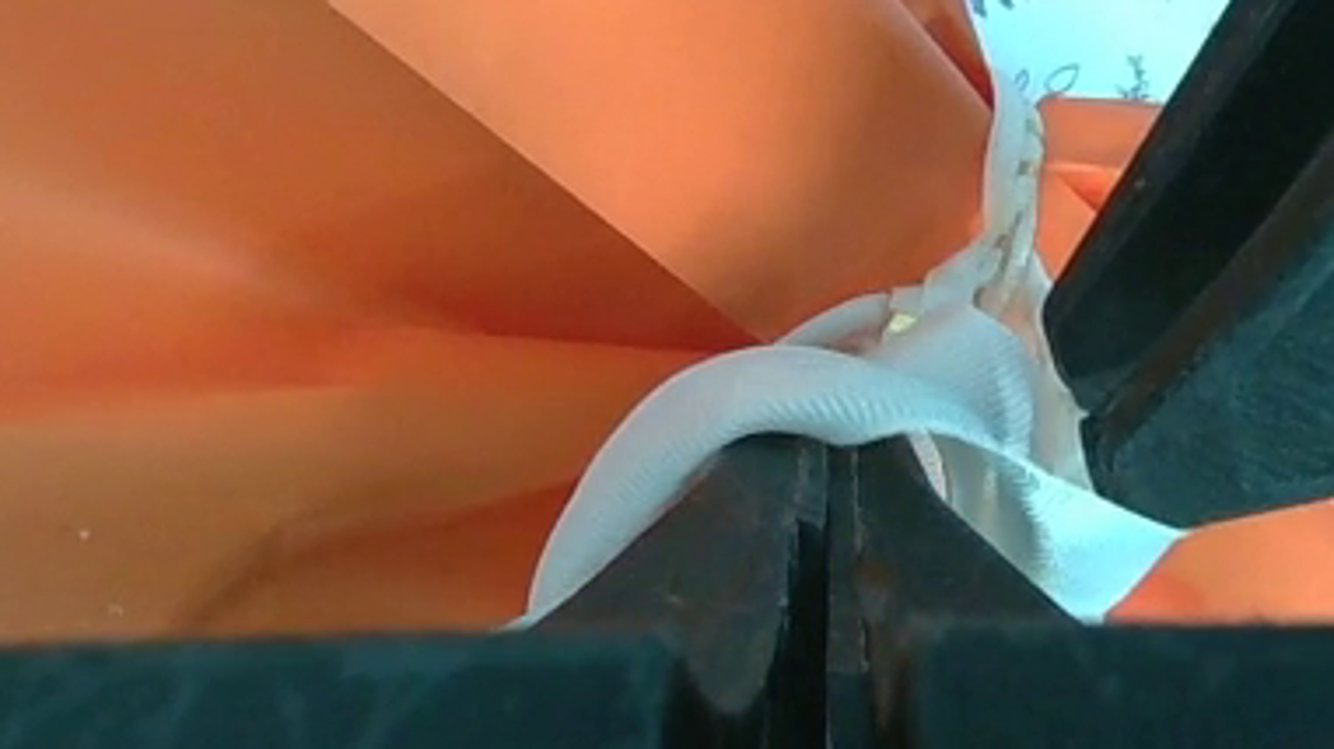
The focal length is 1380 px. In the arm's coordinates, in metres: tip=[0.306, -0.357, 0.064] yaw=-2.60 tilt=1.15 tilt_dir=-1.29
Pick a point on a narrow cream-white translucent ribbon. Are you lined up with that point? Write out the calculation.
Narrow cream-white translucent ribbon: pixel (733, 421)
Spot straight below the gripper: (828, 399)
Gap right in the picture ≈ -0.021 m
Gap up in the picture ≈ -0.004 m
Picture right, in the arm's axes = (cos(yaw), sin(yaw)) = (cos(-2.60), sin(-2.60)) = (-0.857, -0.516)
Picture up, in the arm's axes = (-sin(yaw), cos(yaw)) = (0.516, -0.857)
Move = gap right * picture right + gap up * picture up = -0.021 * (-0.857, -0.516) + (-0.004) * (0.516, -0.857) = (0.016, 0.014) m
Target = tip + move = (0.306, -0.357) + (0.016, 0.014) = (0.322, -0.343) m
Length of the move = sqrt(0.016^2 + 0.014^2) = 0.021 m
Lined up (within 0.02 m)? 0.021 >= 0.02, so no
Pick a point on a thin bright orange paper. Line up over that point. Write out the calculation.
Thin bright orange paper: pixel (131, 82)
Spot straight below the gripper: (828, 399)
Gap right in the picture ≈ -0.071 m
Gap up in the picture ≈ 0.026 m
Picture right, in the arm's axes = (cos(yaw), sin(yaw)) = (cos(-2.60), sin(-2.60)) = (-0.857, -0.516)
Picture up, in the arm's axes = (-sin(yaw), cos(yaw)) = (0.516, -0.857)
Move = gap right * picture right + gap up * picture up = -0.071 * (-0.857, -0.516) + 0.026 * (0.516, -0.857) = (0.074, 0.014) m
Target = tip + move = (0.306, -0.357) + (0.074, 0.014) = (0.380, -0.343) m
Length of the move = sqrt(0.074^2 + 0.014^2) = 0.075 m
Lined up before the move (within 0.02 m)? 0.075 >= 0.02, so no
